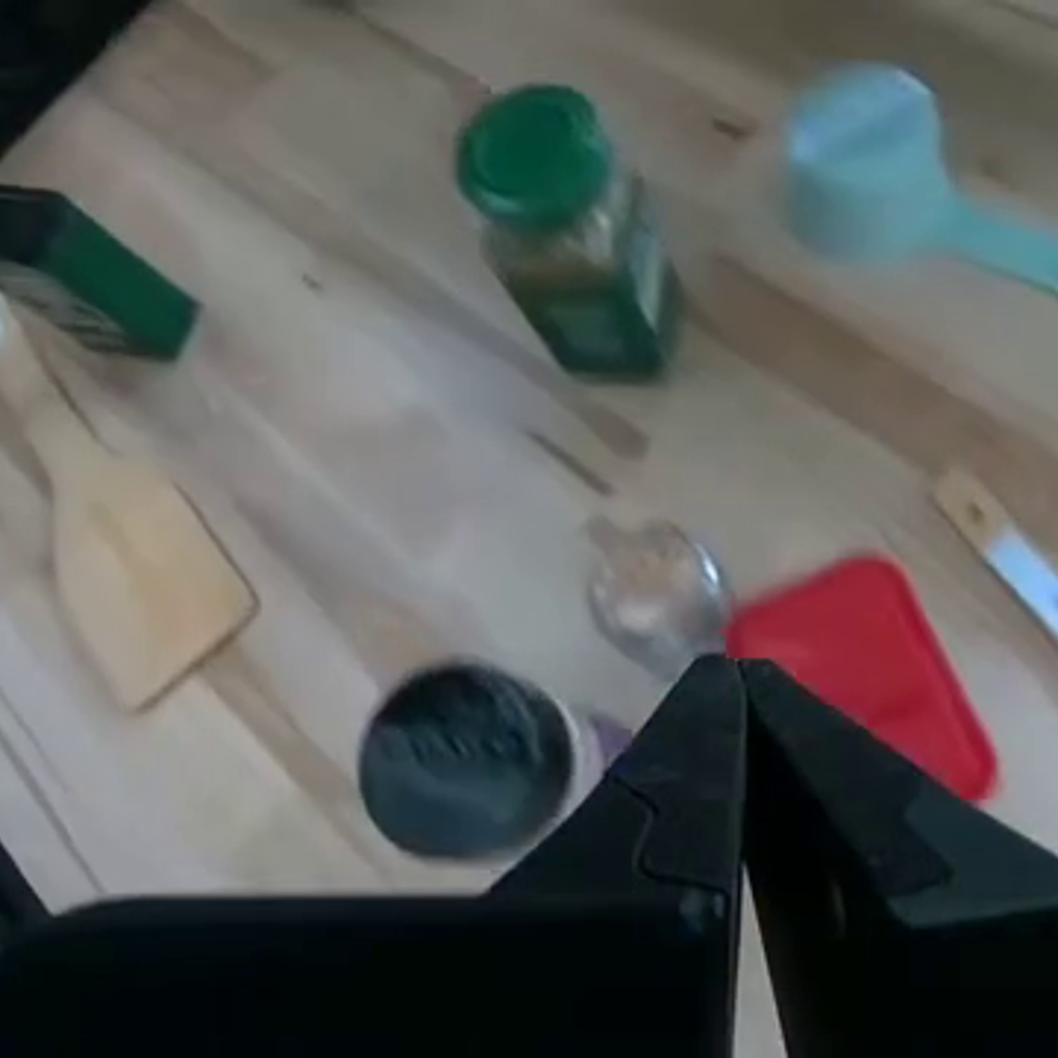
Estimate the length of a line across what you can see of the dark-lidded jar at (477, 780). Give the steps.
True span ≈ 4.1 cm
Endpoints: (443, 856), (522, 682)
Apparent span = √((522 - 443)² + (856 - 682)²) = 191 px
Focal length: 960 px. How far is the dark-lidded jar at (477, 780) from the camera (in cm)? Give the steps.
Distance from the camera = focal length × true span / apparent span = 960 × 4.1 / 191 = 20.6 cm
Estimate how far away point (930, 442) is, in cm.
32.3
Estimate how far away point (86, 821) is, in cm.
35.4
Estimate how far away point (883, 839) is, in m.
0.064
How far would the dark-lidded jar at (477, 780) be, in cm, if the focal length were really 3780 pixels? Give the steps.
Distance from the camera = focal length × true span / apparent span = 3780 × 4.1 / 191 = 81.1 cm
